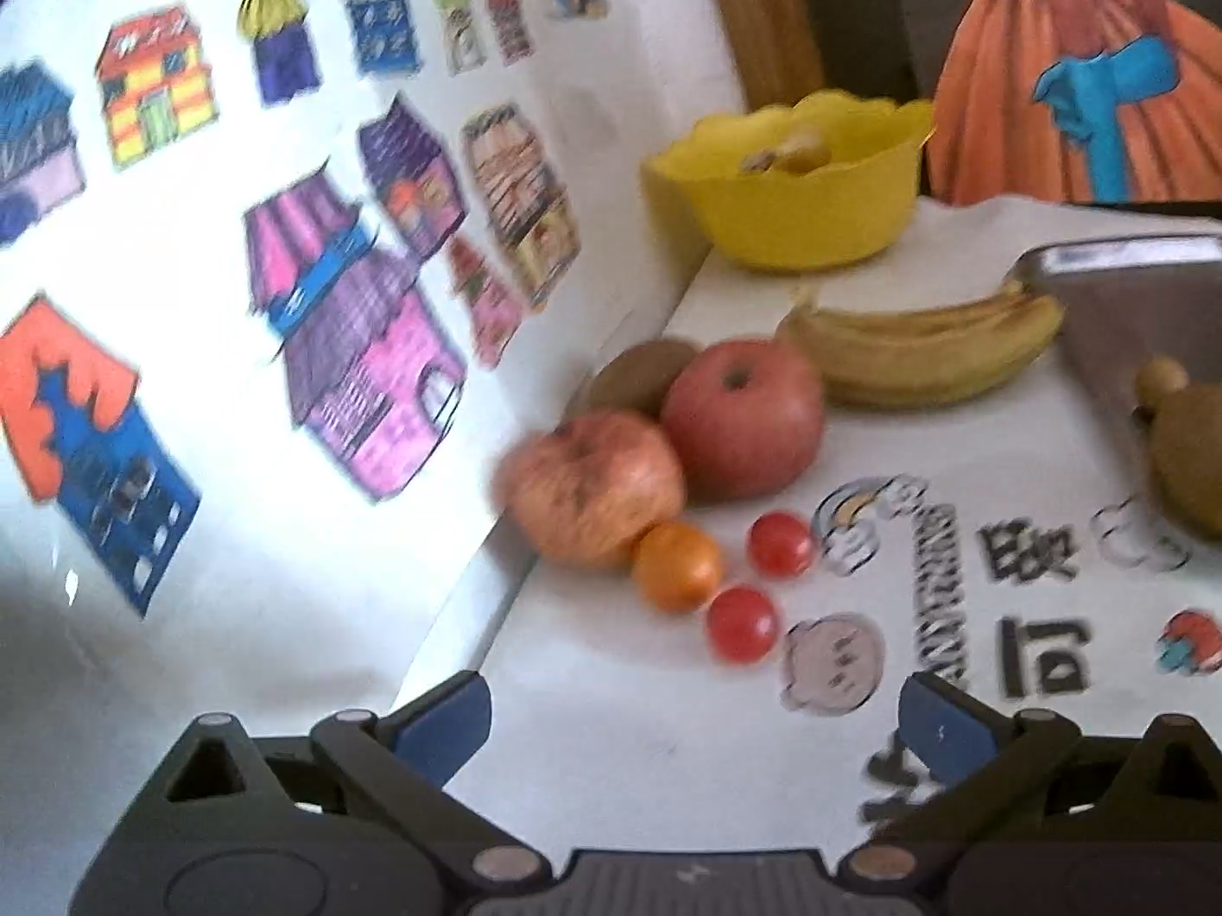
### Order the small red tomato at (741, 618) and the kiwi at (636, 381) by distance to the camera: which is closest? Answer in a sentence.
Of the small red tomato at (741, 618) and the kiwi at (636, 381), the one in front from the camera's view is the small red tomato.

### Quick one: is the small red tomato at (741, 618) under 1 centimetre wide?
no

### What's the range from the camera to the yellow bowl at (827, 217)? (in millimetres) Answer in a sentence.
The distance from the camera to the yellow bowl at (827, 217) is 389 millimetres.

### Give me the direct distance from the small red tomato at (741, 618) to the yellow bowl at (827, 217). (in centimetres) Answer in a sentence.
Between the small red tomato at (741, 618) and the yellow bowl at (827, 217), the distance is 30.7 centimetres.

